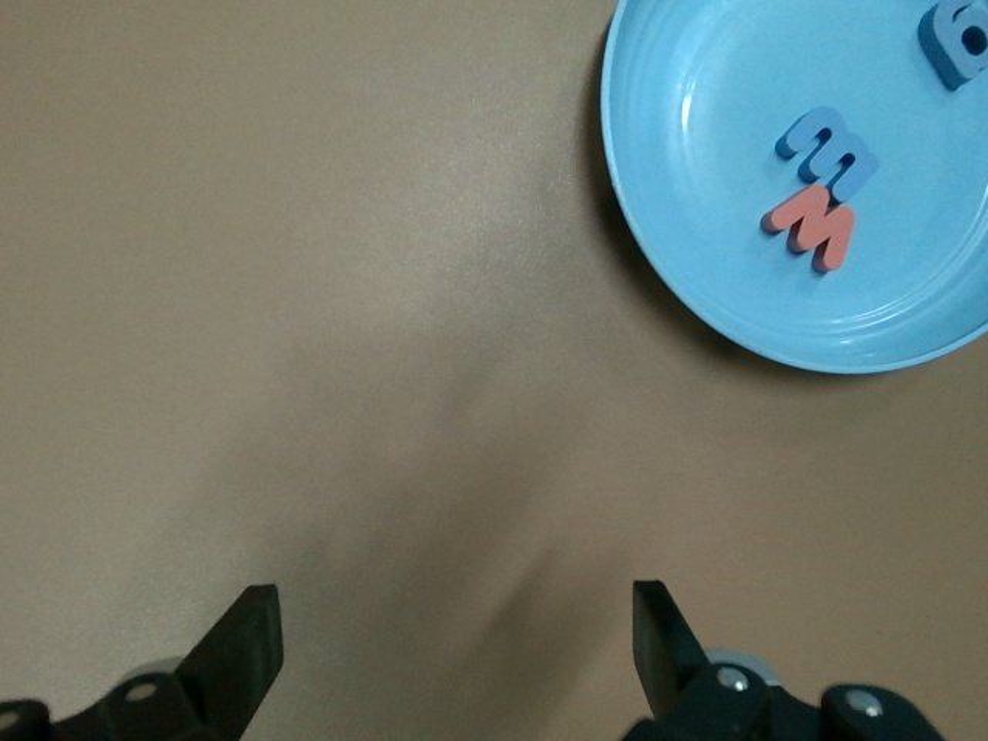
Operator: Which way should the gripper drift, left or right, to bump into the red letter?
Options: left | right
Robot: right
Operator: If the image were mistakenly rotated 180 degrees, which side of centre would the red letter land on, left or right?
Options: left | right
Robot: left
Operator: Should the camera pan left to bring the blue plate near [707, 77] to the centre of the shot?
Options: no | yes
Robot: no
